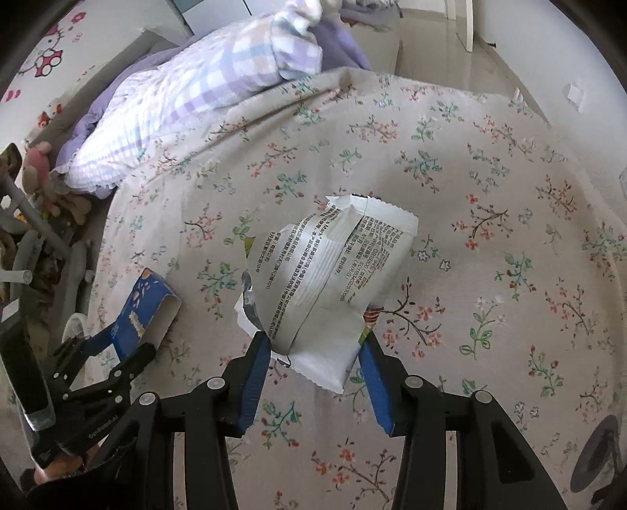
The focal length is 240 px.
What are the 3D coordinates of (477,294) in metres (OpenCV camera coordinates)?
(0.117, 0.013, 0.146)

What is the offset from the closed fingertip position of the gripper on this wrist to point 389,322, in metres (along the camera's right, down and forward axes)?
(0.049, -0.005, 0.028)

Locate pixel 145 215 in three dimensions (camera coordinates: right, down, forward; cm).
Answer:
(-24.3, -8.6, 27.6)

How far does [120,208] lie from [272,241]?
0.40 meters

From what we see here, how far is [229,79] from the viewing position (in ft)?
0.61

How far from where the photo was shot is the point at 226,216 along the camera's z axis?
0.736ft

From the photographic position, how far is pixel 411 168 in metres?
0.19

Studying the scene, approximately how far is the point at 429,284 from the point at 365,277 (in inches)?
2.96

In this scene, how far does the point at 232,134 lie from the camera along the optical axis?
242mm

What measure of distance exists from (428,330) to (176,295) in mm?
207

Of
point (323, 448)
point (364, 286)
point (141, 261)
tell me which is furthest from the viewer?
point (141, 261)

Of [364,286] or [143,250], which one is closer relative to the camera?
[364,286]

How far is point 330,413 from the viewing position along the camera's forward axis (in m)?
0.14

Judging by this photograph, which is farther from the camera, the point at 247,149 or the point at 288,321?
the point at 247,149

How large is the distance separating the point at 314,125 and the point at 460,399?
281 millimetres

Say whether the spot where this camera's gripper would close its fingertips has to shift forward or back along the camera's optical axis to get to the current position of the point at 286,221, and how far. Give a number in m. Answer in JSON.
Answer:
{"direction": "forward", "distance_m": 0.072}

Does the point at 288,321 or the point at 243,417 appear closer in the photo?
the point at 243,417

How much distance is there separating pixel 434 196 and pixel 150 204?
0.36m

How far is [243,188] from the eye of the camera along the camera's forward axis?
0.758ft

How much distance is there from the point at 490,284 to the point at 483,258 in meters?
0.02

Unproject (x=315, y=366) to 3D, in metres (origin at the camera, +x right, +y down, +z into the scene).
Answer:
(0.000, 0.045, 0.116)

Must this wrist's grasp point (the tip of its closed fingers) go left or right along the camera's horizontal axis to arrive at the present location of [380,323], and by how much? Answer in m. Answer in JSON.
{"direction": "right", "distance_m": 0.043}

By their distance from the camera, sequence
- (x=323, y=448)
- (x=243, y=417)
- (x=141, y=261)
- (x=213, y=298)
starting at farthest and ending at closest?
(x=141, y=261), (x=213, y=298), (x=323, y=448), (x=243, y=417)

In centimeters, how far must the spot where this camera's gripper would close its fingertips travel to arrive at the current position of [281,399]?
6.0

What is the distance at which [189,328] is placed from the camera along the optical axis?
0.630ft

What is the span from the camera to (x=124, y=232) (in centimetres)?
28.7

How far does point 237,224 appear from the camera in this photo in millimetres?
215
